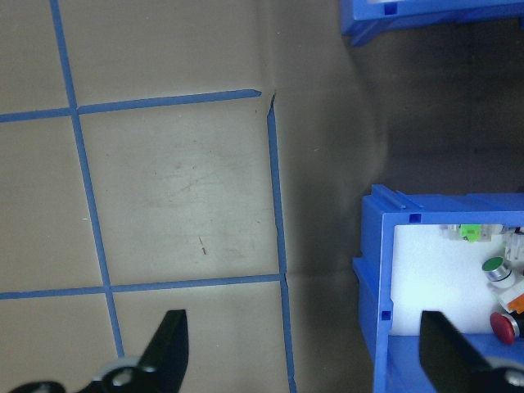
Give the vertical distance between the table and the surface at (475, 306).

approx. 0.020 meters

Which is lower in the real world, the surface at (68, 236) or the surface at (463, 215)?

the surface at (68, 236)

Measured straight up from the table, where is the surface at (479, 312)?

approx. 0.020 meters

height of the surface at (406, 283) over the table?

approx. 0.016 meters

